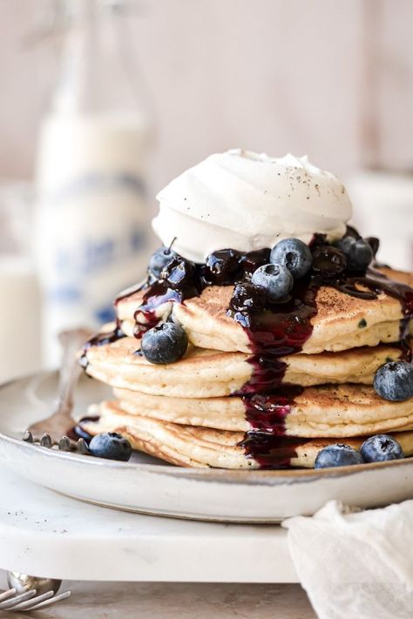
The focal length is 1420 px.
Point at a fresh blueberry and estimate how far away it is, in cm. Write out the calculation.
Pixel: (165, 343)
Opposite edges: (142, 352), (186, 334)
Size in pixels = √((186 - 142)² + (352 - 334)²) = 48 px
Real size ≈ 1.5 cm
Depth = focal length · real size / size in pixels = 1420 · 1.5 / 48 = 44.4 cm
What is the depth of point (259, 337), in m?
0.45
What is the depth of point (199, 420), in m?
0.47
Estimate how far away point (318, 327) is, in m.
0.46
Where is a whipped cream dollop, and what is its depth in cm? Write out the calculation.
Pixel: (248, 205)
Opposite edges: (154, 218), (348, 196)
Size in pixels = √((348 - 154)² + (218 - 196)²) = 195 px
Real size ≈ 6.7 cm
Depth = focal length · real size / size in pixels = 1420 · 6.7 / 195 = 48.8 cm
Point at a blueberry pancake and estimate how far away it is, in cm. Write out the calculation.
Pixel: (226, 368)
Opposite edges: (88, 371), (402, 353)
Size in pixels = √((402 - 88)² + (371 - 353)²) = 315 px
Real size ≈ 10.3 cm
Depth = focal length · real size / size in pixels = 1420 · 10.3 / 315 = 46.4 cm
